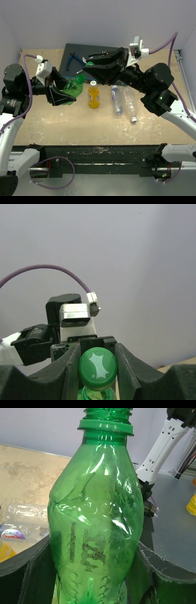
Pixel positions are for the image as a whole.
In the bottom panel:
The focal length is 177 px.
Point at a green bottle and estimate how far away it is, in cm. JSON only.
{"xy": [96, 514], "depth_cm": 9.1}
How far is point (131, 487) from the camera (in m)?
0.095
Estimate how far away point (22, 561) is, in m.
0.084
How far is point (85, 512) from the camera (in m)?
0.092
